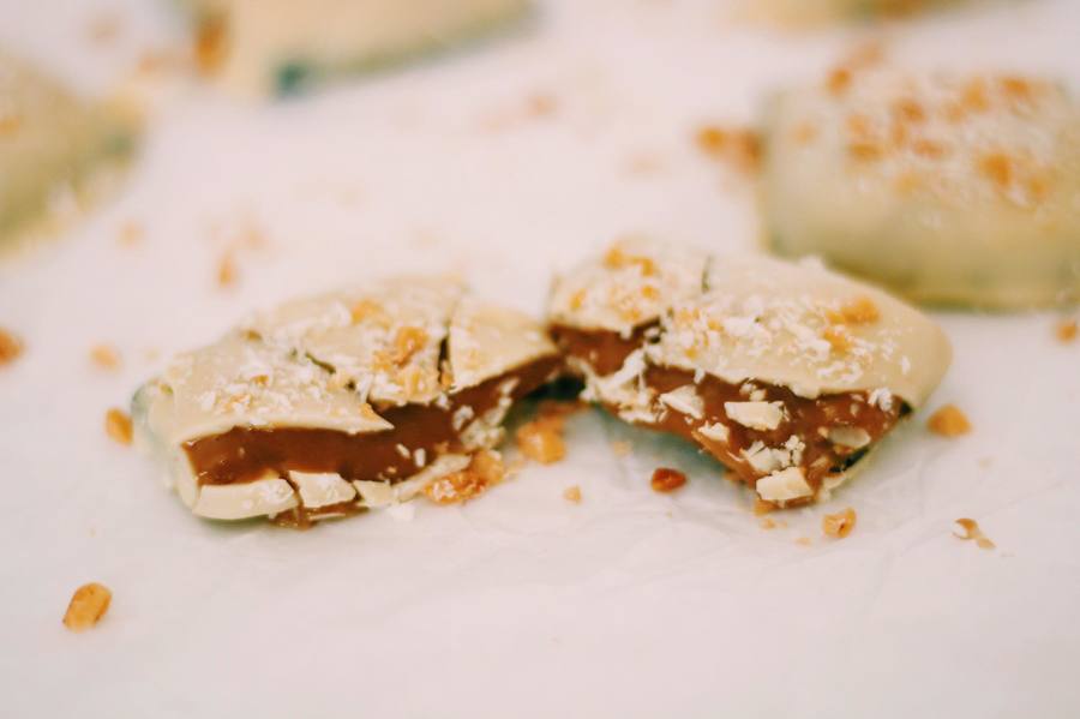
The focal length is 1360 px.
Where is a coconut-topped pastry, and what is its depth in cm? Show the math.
Position in the image: (341, 400)
Endpoints: (139, 443), (553, 346)
Size in the image = √((553 - 139)² + (443 - 346)²) = 425 px
Actual size ≈ 3.9 cm
Distance = focal length × actual size / size in the image = 1360 × 3.9 / 425 = 12.5 cm
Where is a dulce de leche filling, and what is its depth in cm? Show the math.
Position in the image: (364, 448)
Endpoints: (198, 473), (558, 365)
Size in the image = √((558 - 198)² + (473 - 365)²) = 376 px
Actual size ≈ 3.4 cm
Distance = focal length × actual size / size in the image = 1360 × 3.4 / 376 = 12.3 cm
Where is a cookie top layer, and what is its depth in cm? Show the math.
Position in the image: (342, 360)
Endpoints: (137, 403), (533, 321)
Size in the image = √((533 - 137)² + (403 - 321)²) = 404 px
Actual size ≈ 3.8 cm
Distance = focal length × actual size / size in the image = 1360 × 3.8 / 404 = 12.8 cm
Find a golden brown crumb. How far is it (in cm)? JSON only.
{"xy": [468, 479], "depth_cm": 12.8}
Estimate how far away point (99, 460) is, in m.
0.137
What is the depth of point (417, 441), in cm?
12.7
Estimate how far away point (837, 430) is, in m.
0.122
